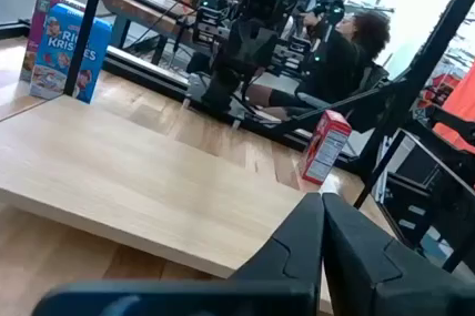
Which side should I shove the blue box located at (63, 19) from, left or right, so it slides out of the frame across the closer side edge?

Right

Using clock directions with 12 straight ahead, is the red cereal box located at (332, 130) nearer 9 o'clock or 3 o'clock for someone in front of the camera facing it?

9 o'clock

